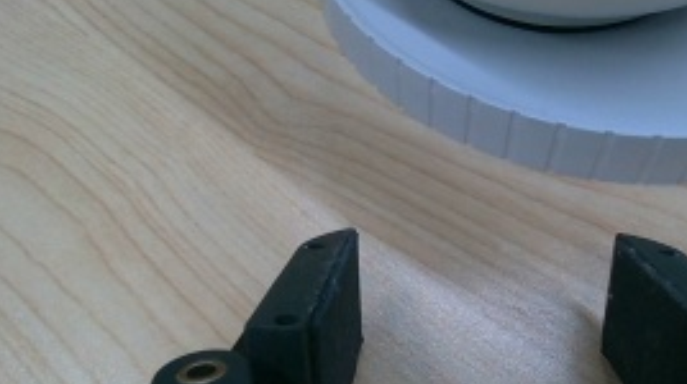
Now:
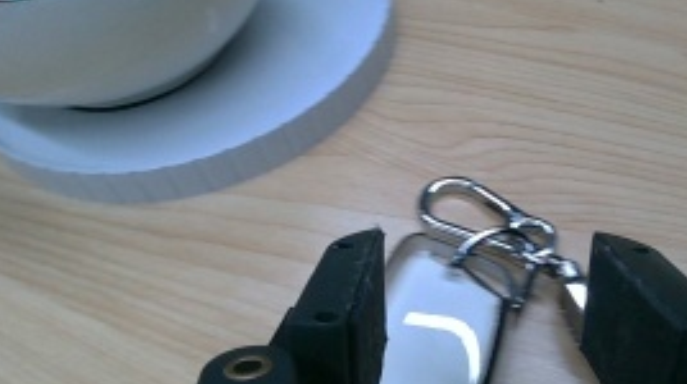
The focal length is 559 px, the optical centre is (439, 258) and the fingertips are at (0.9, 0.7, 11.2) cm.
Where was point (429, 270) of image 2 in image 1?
out of view
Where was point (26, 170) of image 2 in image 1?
[400, 79]
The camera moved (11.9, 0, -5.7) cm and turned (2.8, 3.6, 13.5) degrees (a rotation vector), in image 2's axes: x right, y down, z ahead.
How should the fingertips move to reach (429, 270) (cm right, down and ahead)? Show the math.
In image 1: out of view, so can't triangulate
Depth ~ 15.3 cm
Right of the camera = (x - centre x) * depth / focal length = (429 - 439) * 15.3 / 559 = -0.3 cm
Down from the camera = (y - centre y) * depth / focal length = (270 - 258) * 15.3 / 559 = 0.3 cm
Offset = (right, down, depth) - fingertips = (-0.3, 0.3, 15.3) - (0.9, 0.7, 11.2) = (-1.2, -0.4, 4.1) cm
Between the fingers? no
